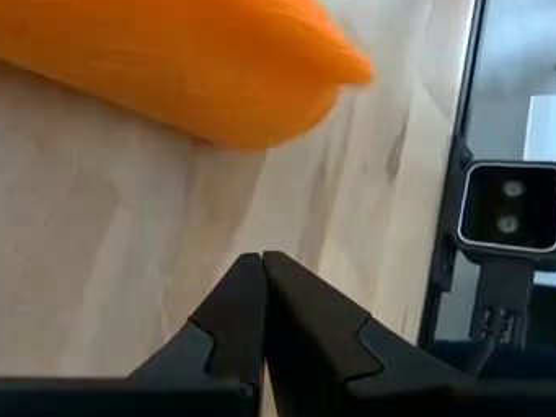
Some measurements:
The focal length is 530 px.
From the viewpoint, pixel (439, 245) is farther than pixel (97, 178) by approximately 15.6 cm.
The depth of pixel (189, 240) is 14.0 cm.
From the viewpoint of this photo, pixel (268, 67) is 11.3 cm away.
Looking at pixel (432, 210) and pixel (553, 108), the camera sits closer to pixel (432, 210).
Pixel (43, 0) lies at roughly 8.1 cm from the camera.
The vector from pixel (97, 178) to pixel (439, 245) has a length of 19.8 cm.
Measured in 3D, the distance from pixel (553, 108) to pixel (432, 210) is 347.2 cm.
